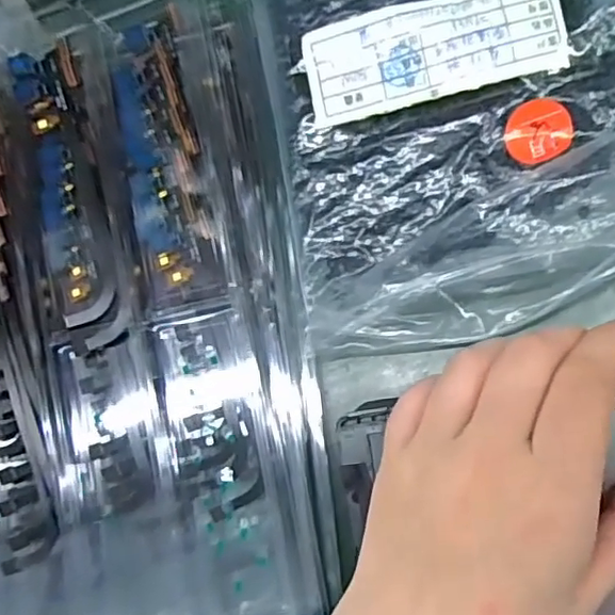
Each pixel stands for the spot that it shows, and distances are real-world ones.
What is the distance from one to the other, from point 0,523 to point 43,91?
0.176 metres

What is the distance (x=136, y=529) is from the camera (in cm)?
25.3

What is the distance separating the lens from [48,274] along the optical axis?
0.275 meters

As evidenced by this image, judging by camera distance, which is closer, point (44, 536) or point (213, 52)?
point (44, 536)

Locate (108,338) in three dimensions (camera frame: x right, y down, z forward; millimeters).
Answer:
(-78, 15, 260)

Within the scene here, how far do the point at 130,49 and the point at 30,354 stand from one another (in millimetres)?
128

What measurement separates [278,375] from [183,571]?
88 millimetres

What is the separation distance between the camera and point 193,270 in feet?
0.849

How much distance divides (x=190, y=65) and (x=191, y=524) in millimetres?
185

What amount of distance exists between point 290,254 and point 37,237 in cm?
10.5

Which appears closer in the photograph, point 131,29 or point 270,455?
point 270,455

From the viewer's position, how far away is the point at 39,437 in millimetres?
258

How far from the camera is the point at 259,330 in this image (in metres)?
0.243

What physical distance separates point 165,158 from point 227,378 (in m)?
0.093

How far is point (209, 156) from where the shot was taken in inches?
10.60

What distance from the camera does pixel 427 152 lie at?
256 millimetres

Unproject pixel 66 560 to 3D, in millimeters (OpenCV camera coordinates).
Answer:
(-96, 103, 254)

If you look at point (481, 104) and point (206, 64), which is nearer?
point (481, 104)

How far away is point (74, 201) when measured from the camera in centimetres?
28.3

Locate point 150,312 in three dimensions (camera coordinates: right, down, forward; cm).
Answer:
(-6.0, 0.4, 25.7)

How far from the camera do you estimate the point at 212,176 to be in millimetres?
266
